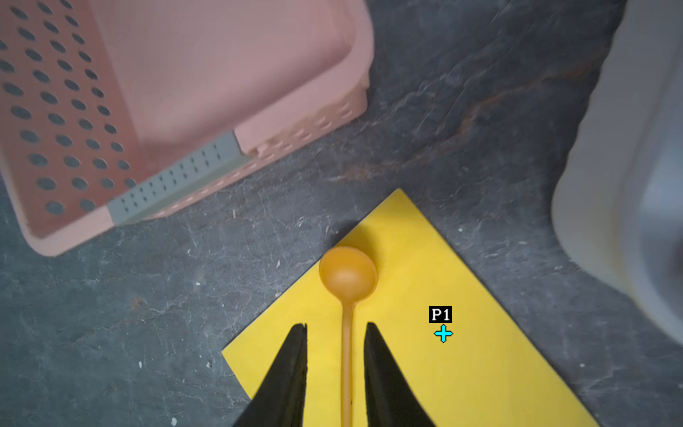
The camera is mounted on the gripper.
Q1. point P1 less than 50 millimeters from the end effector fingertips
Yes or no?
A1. no

